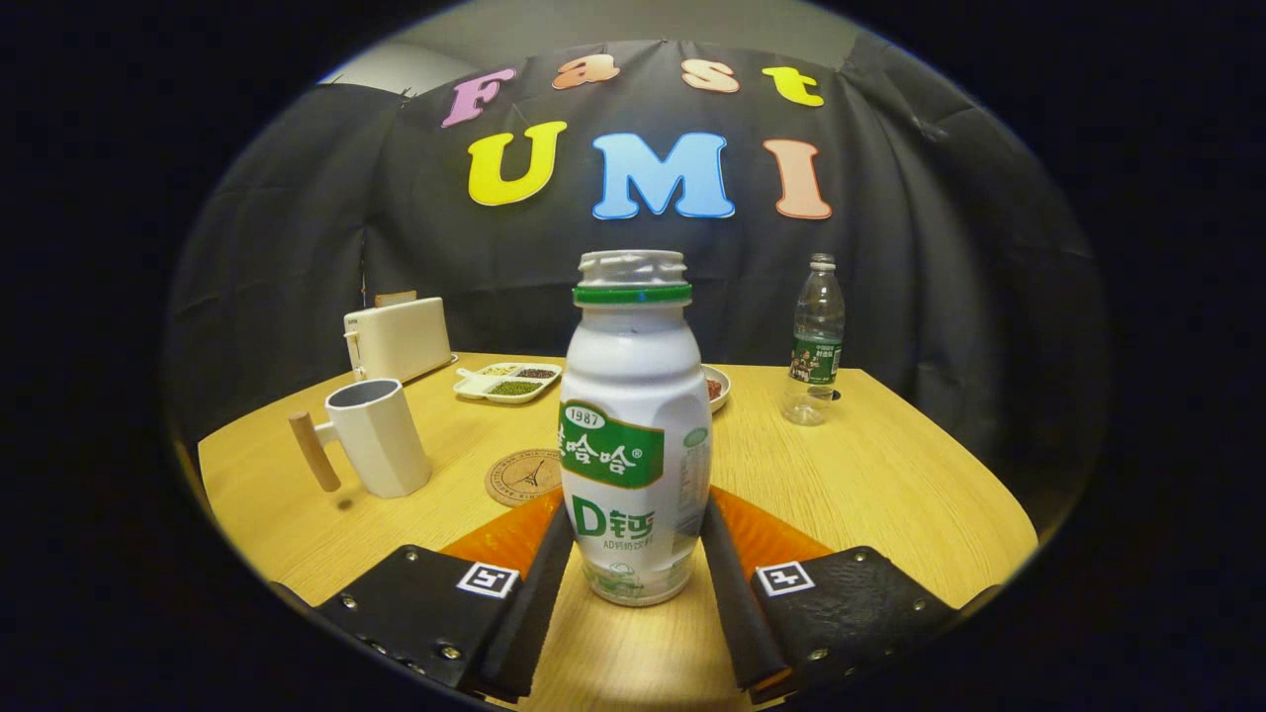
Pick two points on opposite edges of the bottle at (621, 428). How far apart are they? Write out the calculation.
Actual size ≈ 4.9 cm
Edges: (559, 428), (710, 428)
Size in the image = 710 - 559 = 151 px
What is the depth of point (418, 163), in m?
0.770
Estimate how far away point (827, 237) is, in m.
0.719
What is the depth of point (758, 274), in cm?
77.7
